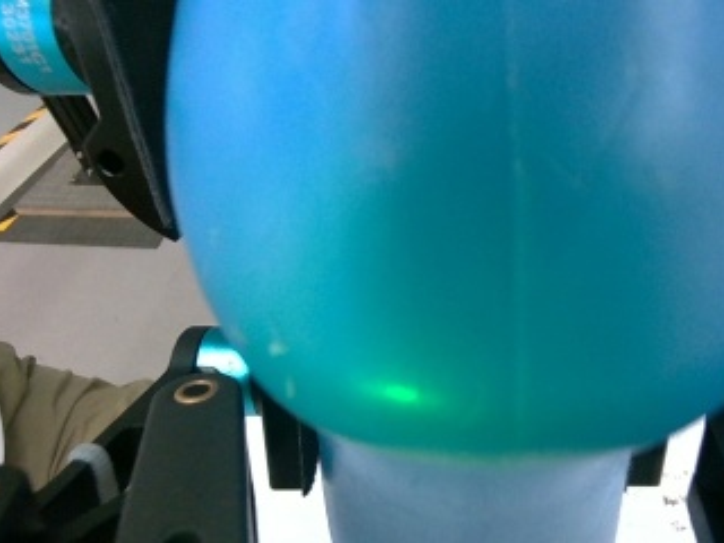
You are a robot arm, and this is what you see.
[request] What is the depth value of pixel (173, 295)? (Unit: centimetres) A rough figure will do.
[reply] Approx. 129 cm
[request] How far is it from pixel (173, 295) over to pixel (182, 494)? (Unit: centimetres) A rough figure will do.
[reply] Approx. 132 cm
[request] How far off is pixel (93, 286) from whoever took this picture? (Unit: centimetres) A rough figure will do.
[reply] Approx. 134 cm
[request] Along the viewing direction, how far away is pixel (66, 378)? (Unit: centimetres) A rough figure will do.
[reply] Approx. 46 cm
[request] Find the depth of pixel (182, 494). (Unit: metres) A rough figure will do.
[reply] Approx. 0.06 m
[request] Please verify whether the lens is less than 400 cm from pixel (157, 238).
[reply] Yep
